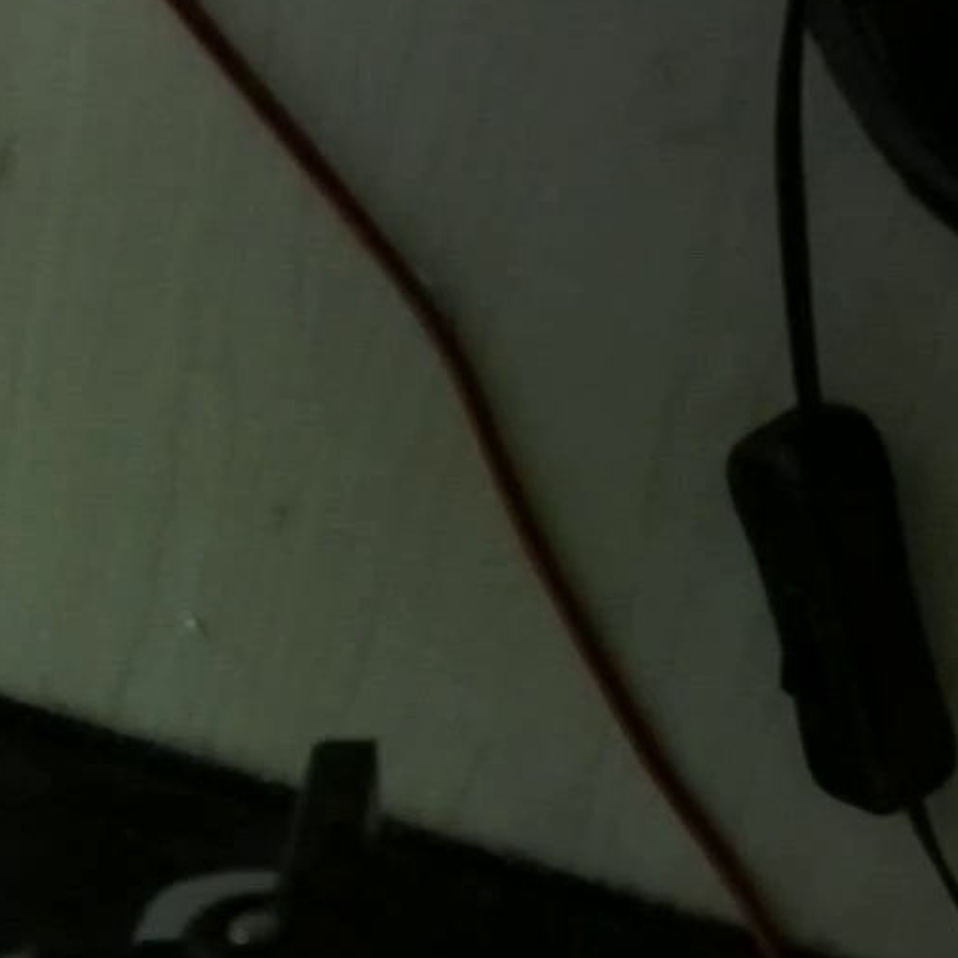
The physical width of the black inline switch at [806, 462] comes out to 1.9cm.
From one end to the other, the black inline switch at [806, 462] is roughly 6.0cm.
